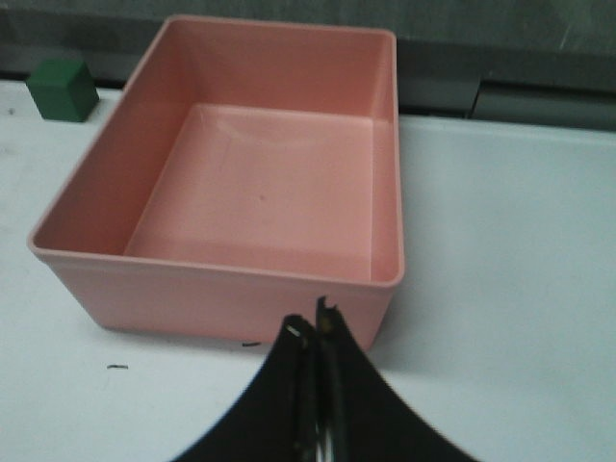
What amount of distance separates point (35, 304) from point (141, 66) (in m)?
0.228

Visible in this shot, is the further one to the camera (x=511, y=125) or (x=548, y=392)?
(x=511, y=125)

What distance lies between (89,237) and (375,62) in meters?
0.336

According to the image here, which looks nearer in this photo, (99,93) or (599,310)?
(599,310)

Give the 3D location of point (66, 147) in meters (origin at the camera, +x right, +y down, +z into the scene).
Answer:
(-0.261, -0.079, 0.525)

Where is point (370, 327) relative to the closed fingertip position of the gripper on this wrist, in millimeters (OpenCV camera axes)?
(43, 44, 217)

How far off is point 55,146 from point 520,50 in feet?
1.671

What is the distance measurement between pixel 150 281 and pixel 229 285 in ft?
0.174

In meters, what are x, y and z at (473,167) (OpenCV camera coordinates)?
(0.183, -0.056, 0.517)

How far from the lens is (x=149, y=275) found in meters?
0.307

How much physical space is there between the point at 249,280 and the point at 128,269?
0.078m

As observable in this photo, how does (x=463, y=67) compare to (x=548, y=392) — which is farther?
(x=463, y=67)

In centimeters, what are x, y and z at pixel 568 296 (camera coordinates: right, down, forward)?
(22.5, 6.6, 40.9)

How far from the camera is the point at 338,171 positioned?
0.505 m

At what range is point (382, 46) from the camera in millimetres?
497

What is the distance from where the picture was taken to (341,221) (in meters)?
0.459

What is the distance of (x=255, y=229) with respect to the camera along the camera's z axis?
17.69 inches

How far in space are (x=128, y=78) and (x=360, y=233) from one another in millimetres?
351

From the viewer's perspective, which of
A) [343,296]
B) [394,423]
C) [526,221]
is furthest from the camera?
[526,221]

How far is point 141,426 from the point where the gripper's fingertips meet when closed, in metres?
0.268

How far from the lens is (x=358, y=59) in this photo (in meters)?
0.511

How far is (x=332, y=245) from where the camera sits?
0.439 m

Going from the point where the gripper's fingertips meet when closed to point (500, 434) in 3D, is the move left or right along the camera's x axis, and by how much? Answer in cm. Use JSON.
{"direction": "right", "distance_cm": 13.3}

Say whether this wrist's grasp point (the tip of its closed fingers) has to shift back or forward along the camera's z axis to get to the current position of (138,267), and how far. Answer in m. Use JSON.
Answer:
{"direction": "forward", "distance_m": 0.183}

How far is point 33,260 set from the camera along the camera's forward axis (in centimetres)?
42.3

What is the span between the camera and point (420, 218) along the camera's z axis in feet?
1.528

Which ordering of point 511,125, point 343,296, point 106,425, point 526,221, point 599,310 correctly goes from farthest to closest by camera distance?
1. point 511,125
2. point 526,221
3. point 599,310
4. point 106,425
5. point 343,296
